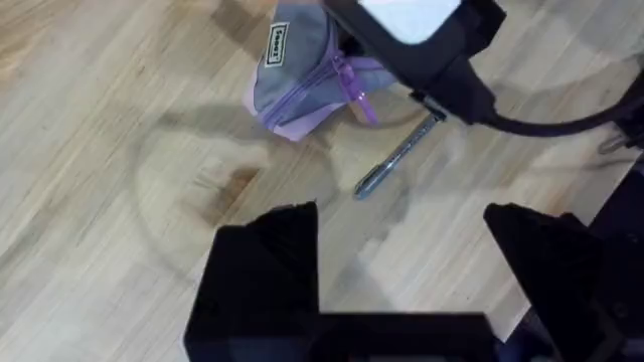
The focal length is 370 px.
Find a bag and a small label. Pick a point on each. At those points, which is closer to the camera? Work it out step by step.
Bag: at (309, 78), depth: about 29.0 cm
Small label: at (276, 48), depth: about 32.2 cm
Depths: 29.0 < 32.2
Closer to the camera: bag
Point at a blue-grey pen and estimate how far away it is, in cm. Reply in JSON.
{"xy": [372, 180], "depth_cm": 39.1}
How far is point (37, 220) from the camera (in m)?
0.345
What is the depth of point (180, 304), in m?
0.374
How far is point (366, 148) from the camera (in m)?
0.396
